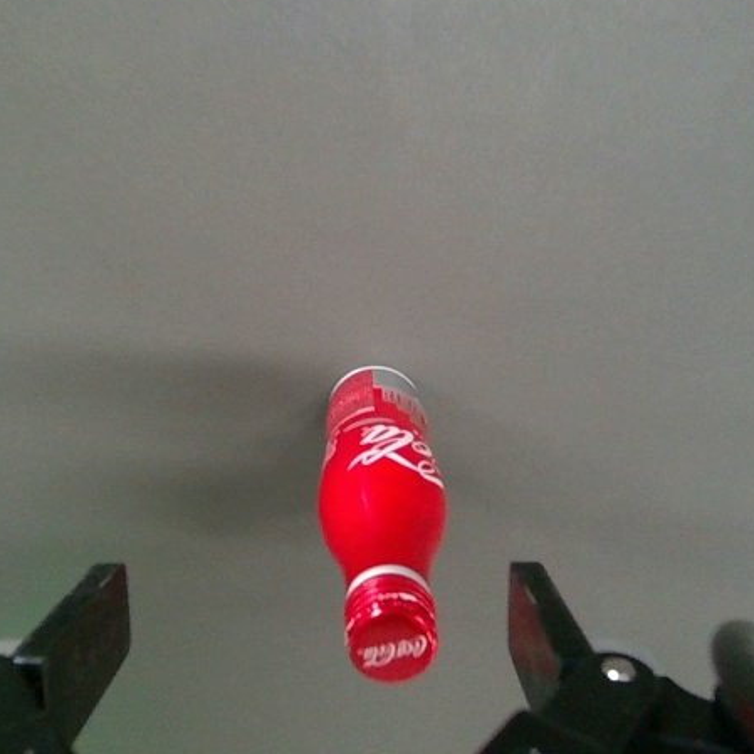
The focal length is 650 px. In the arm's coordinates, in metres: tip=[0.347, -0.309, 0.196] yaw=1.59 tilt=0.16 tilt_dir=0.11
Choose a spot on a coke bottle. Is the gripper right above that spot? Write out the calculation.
Coke bottle: at (383, 492)
Where the gripper would land: (329, 344)
Offset right in the picture ≈ 0.021 m
Offset up in the picture ≈ -0.015 m
Picture right, in the arm's axes = (cos(yaw), sin(yaw)) = (cos(1.59), sin(1.59)) = (-0.019, 1.000)
Picture up, in the arm's axes = (-sin(yaw), cos(yaw)) = (-1.000, -0.019)
Move = offset right × picture right + offset up × picture up = 0.021 × (-0.019, 1.000) + (-0.015) × (-1.000, -0.019) = (0.015, 0.021) m
Goal = tip + move = (0.347, -0.309) + (0.015, 0.021) = (0.362, -0.288) m
Distance to move = √(0.015² + 0.021²) = 0.026 m
Lined up (within 0.02 m)? 0.026 ≥ 0.02, so no
